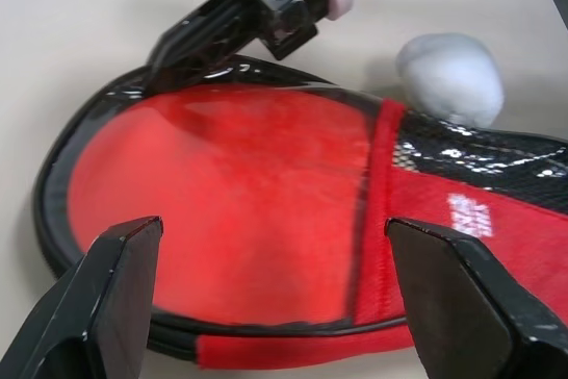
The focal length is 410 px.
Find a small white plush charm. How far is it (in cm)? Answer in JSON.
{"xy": [447, 71], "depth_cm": 23.0}
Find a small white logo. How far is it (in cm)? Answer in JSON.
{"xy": [471, 219], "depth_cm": 18.6}
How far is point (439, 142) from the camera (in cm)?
20.8
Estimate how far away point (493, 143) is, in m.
0.207
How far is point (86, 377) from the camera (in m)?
0.062
